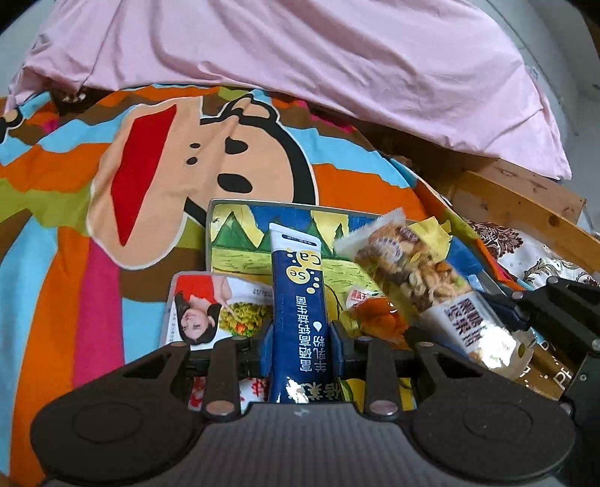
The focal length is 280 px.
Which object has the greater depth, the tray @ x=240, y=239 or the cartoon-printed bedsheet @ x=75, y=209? The tray.
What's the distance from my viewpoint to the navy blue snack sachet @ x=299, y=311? 14.7 centimetres.
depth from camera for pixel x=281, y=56 45.3 centimetres.
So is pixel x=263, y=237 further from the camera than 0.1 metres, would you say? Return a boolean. True
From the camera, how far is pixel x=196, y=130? 32.9 centimetres.
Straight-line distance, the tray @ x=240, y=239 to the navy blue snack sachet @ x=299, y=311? 15.7 centimetres.
